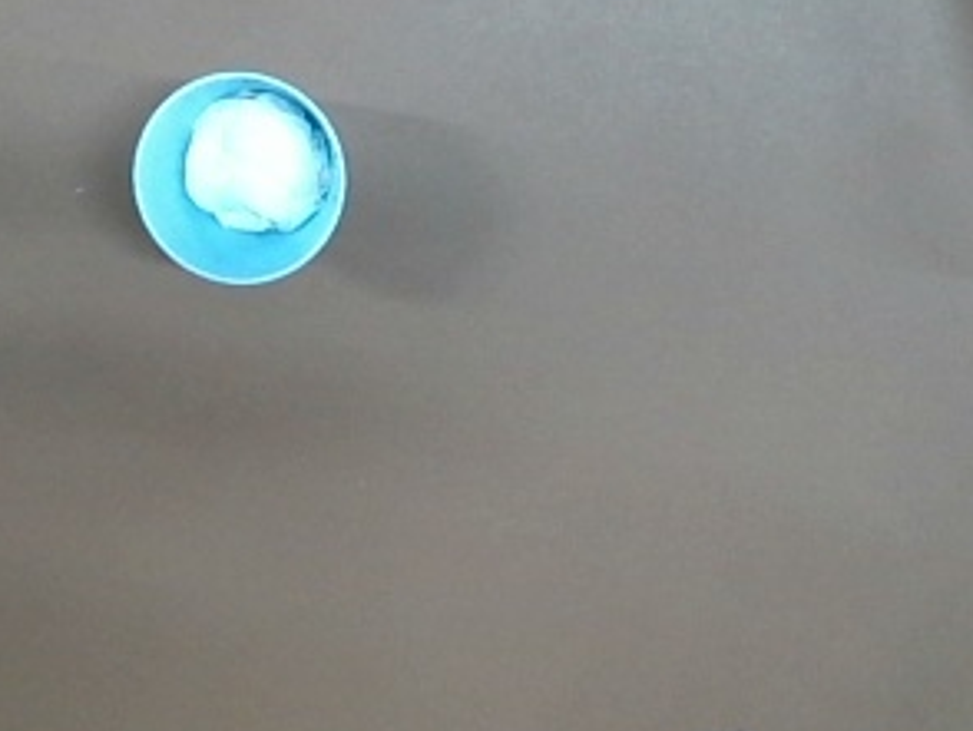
1. Do you know how wide the blue cup at (220, 253) is? Use millimeters.
85 millimetres
